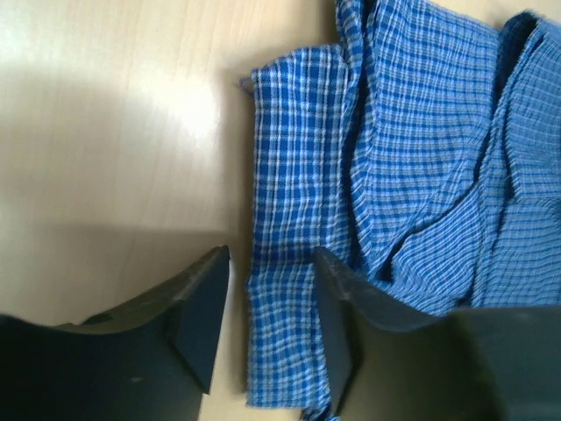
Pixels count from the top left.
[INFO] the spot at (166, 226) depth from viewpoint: 13.2 cm
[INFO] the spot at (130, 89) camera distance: 11.6 cm
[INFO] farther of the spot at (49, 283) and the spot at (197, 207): The spot at (197, 207)
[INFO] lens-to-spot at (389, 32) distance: 15.5 cm
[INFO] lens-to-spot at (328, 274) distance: 10.7 cm
